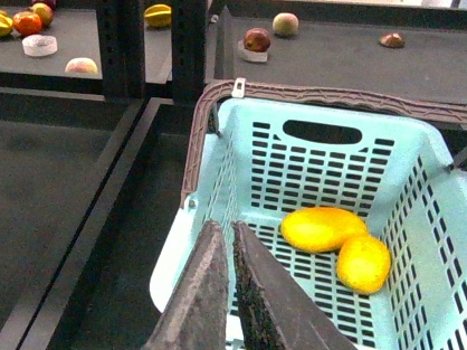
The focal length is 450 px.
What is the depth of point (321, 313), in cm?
6.9
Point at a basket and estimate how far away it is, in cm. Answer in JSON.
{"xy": [446, 310], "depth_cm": 42.0}
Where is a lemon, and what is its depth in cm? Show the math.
Position in the image: (364, 256)
Edges: (352, 287), (376, 239)
Size in the image = sqrt((376 - 352)^2 + (287 - 239)^2) = 54 px
True size ≈ 7.1 cm
Distance = focal length * true size / size in the image = 450 * 7.1 / 54 = 59.2 cm
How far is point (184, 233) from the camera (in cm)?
42.0
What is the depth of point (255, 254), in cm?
8.4
